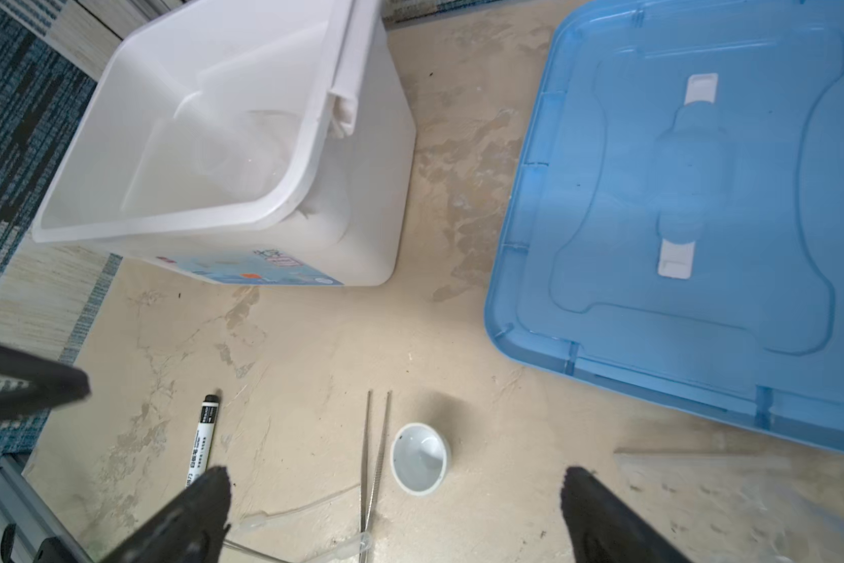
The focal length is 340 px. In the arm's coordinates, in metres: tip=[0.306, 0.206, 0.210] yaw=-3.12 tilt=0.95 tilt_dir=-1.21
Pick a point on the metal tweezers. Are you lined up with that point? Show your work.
Metal tweezers: at (379, 464)
Spot straight below the gripper: (501, 467)
Gap right in the picture ≈ -0.102 m
Gap up in the picture ≈ 0.000 m
Picture right, in the arm's axes = (cos(yaw), sin(yaw)) = (cos(-3.12), sin(-3.12)) = (-1.000, -0.022)
Picture up, in the arm's axes = (-sin(yaw), cos(yaw)) = (0.022, -1.000)
Move = gap right × picture right + gap up × picture up = -0.102 × (-1.000, -0.022) + 0.000 × (0.022, -1.000) = (0.102, 0.002) m
New position = tip + move = (0.306, 0.206) + (0.102, 0.002) = (0.408, 0.208) m
Length of the move = √(0.102² + 0.002²) = 0.102 m
Lined up (within 0.02 m)? 0.102 ≥ 0.02, so no
